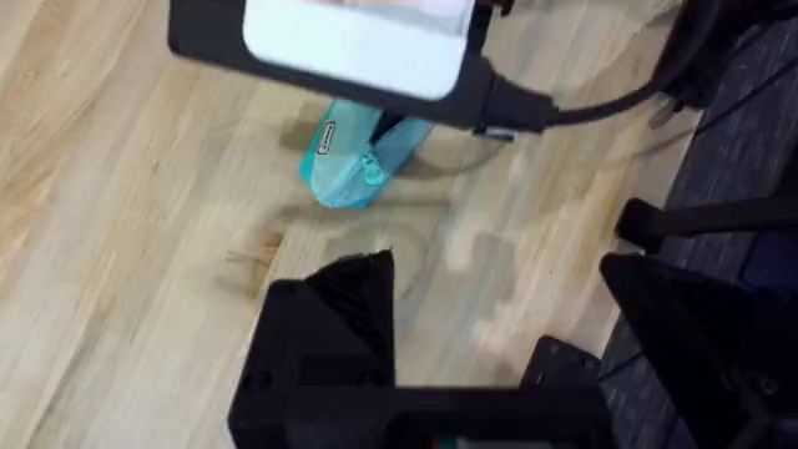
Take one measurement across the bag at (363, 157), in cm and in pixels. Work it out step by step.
True size ≈ 8.9 cm
Edge pixels: (315, 133), (396, 173)
Size in the image = √((396 - 315)² + (173 - 133)²) = 90 px
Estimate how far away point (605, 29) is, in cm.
50.1
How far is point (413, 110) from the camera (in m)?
0.189
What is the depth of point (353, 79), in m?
0.182
